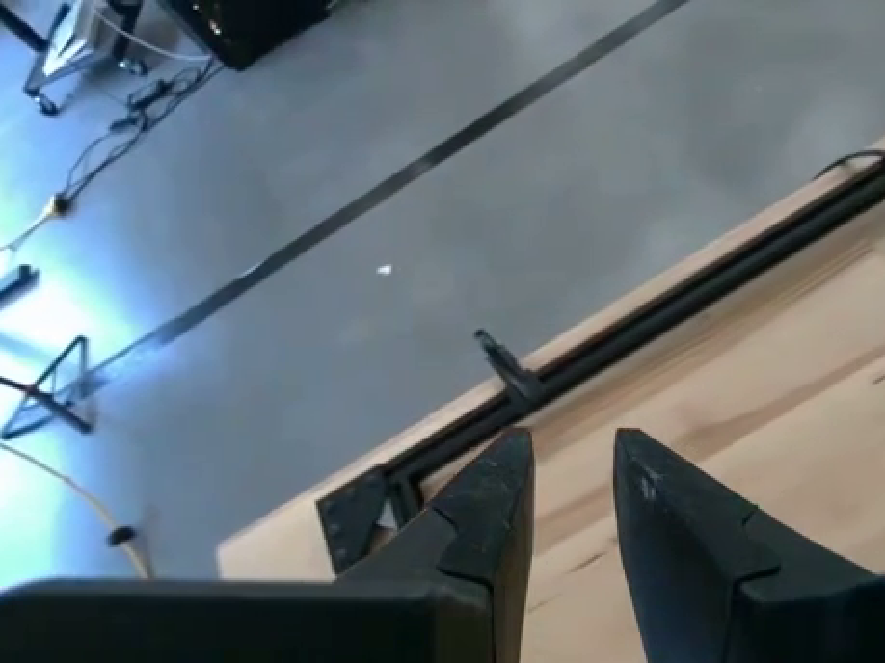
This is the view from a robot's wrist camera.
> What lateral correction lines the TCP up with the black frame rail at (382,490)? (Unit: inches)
4.5 inches left
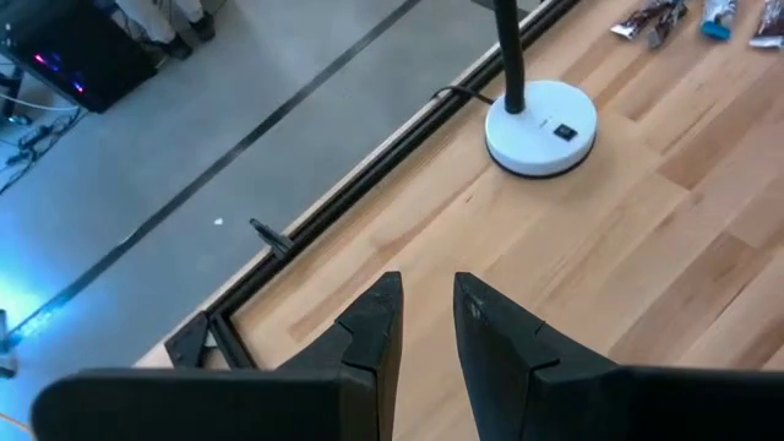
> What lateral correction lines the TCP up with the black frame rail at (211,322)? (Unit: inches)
9.2 inches left
